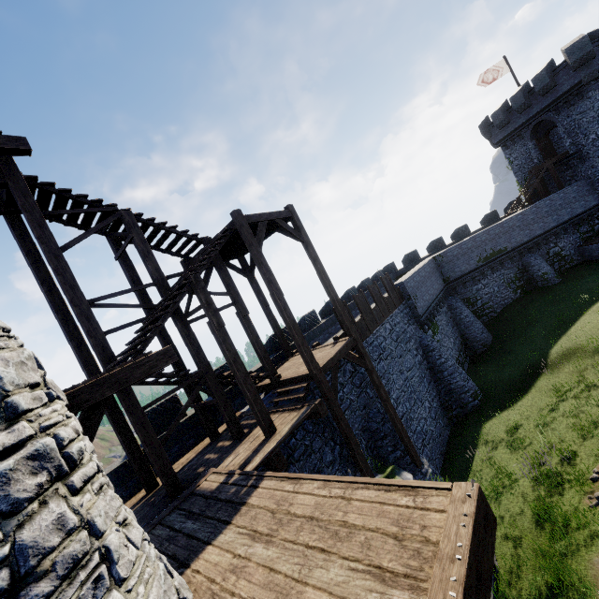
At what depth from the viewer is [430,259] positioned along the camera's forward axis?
2506 cm

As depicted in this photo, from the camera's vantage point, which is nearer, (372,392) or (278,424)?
(278,424)

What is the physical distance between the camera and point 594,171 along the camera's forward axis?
26531 mm

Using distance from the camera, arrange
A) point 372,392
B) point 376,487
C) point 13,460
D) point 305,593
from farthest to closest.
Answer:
point 372,392, point 376,487, point 305,593, point 13,460

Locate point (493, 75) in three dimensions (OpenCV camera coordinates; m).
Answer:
(19.40, -22.39, 29.92)

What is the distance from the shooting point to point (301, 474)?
225 inches

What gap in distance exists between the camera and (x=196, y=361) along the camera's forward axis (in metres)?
9.51

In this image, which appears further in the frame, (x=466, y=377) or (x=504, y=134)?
(x=504, y=134)

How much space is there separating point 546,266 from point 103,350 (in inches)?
1273

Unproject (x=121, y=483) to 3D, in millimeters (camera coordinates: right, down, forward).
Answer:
(-5474, 5646, 9195)

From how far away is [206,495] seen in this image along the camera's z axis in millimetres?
6887

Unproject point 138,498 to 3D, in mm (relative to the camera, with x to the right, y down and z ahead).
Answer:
(-4736, 5868, 8836)

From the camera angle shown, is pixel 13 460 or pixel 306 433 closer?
pixel 13 460

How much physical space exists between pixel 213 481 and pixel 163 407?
15.2 ft

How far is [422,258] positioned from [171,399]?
86.4 ft

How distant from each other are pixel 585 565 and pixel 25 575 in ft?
36.8

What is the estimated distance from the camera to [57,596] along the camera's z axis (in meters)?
2.83

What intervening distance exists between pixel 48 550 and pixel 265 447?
217 inches

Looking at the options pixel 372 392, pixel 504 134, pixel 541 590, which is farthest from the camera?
pixel 504 134

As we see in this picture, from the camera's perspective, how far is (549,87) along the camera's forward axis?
85.3 feet

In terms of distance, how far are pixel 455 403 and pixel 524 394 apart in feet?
12.0

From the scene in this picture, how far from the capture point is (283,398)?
1038 cm

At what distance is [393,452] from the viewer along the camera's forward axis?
12445 mm
